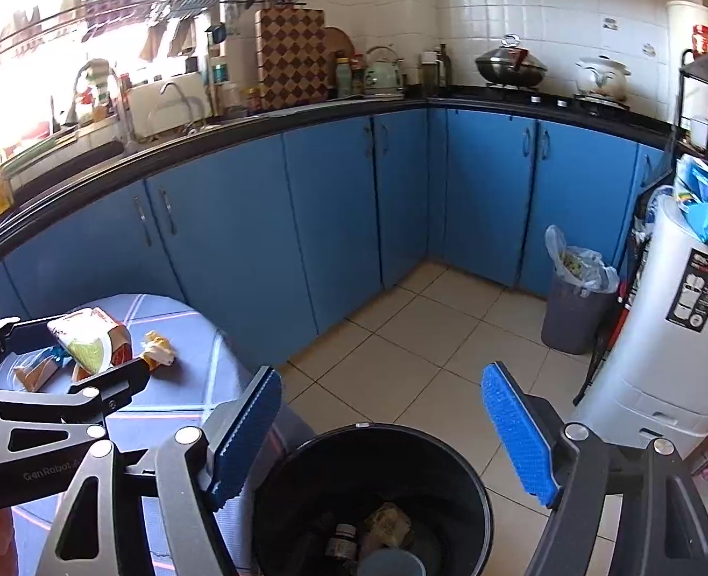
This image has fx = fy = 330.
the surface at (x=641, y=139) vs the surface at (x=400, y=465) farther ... the surface at (x=641, y=139)
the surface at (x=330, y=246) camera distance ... 1065 mm
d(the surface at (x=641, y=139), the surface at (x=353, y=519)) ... 1266 mm
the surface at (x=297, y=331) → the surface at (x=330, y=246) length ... 299 mm
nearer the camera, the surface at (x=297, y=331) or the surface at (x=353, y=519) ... the surface at (x=353, y=519)
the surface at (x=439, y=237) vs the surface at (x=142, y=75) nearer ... the surface at (x=142, y=75)
